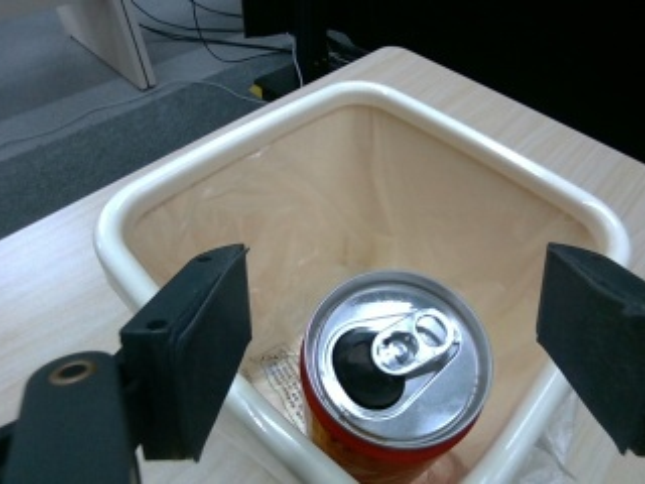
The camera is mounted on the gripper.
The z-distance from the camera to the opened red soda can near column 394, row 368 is one hundred twenty-one millimetres.
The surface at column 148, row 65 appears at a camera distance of one thousand five hundred eighteen millimetres.
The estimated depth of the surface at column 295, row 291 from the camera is two hundred eighty-five millimetres.
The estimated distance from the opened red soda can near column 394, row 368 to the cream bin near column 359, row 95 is one hundred forty-seven millimetres.
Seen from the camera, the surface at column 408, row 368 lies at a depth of one hundred twenty-one millimetres.
